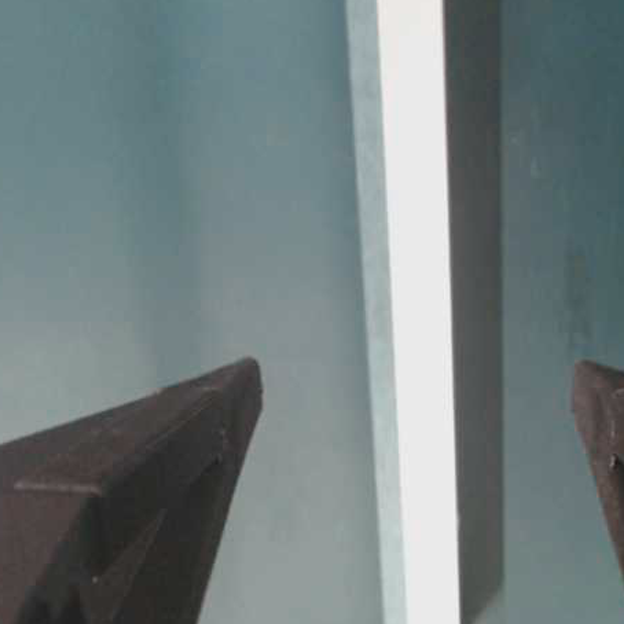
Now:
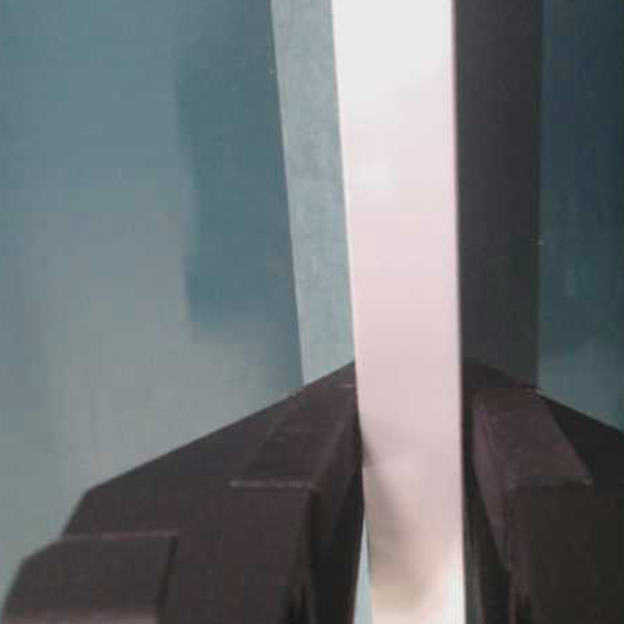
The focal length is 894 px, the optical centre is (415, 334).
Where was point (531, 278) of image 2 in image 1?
[506, 153]
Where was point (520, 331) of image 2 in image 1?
[500, 190]
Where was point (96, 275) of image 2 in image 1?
[226, 152]
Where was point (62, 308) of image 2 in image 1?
[202, 175]
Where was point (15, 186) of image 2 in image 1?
[177, 92]
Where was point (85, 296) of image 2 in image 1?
[218, 166]
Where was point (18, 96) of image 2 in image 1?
[183, 34]
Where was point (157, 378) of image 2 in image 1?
[262, 223]
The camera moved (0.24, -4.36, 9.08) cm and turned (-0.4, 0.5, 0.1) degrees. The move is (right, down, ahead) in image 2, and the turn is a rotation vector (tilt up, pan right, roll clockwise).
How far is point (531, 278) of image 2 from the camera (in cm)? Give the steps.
Match in image 1: (506, 153)
Lens distortion: small
Without the rotation = (506, 153) rotated by (0.4, -0.5, -0.1) degrees = (498, 146)
Parallax in y = 146 - 278 = -132 px
Pixels from centre = 146 - 334 = -188 px
Depth = (focal length * move down - pixels from centre * move ahead) / parallax = (894 * (-4.36) - (-188) * 9.08) / (-132) = (-3897.84 - (-1707.04)) / (-132) = -2190.8 / (-132) = 16.6 cm
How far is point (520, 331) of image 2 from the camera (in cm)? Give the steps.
Match in image 1: (500, 190)
Lens distortion: small
Without the rotation = (500, 190) rotated by (0.4, -0.5, -0.1) degrees = (492, 184)
Parallax in y = 184 - 331 = -147 px
Pixels from centre = 184 - 334 = -150 px
Depth = (focal length * move down - pixels from centre * move ahead) / parallax = (894 * (-4.36) - (-150) * 9.08) / (-147) = (-3897.84 - (-1362)) / (-147) = -2535.84 / (-147) = 17.3 cm
